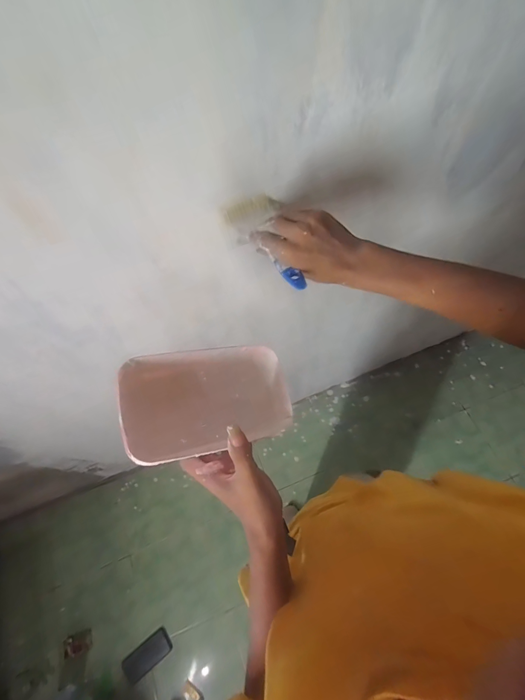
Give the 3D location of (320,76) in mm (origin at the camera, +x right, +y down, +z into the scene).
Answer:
(66, -313, 386)

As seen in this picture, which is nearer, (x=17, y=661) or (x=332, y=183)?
(x=332, y=183)

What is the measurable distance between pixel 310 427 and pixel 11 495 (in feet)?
4.096

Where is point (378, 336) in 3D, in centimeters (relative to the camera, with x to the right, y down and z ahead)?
(54.0, -6.4, 156.6)

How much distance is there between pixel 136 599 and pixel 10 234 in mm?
1381

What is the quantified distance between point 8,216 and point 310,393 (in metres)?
1.304

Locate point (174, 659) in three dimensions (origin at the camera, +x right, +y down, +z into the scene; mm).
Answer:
(-311, 1090, 1190)

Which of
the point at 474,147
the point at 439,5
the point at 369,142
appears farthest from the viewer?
the point at 474,147

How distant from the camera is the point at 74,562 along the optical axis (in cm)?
132.7

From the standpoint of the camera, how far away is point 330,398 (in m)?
1.544

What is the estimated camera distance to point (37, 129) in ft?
1.087

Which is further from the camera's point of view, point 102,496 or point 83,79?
point 102,496

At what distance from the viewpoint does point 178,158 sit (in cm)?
40.0

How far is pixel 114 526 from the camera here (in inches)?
54.15

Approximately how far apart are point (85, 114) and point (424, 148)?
0.487 m

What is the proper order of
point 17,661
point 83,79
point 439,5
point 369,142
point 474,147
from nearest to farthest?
point 83,79, point 439,5, point 369,142, point 474,147, point 17,661

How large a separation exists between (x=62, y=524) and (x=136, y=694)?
25.55 inches

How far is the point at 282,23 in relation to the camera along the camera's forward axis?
32.8 centimetres

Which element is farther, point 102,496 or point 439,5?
point 102,496

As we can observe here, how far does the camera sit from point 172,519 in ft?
4.510

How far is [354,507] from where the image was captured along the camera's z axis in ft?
1.412

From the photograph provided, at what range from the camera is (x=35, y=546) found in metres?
1.357

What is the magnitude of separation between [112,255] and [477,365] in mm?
1656
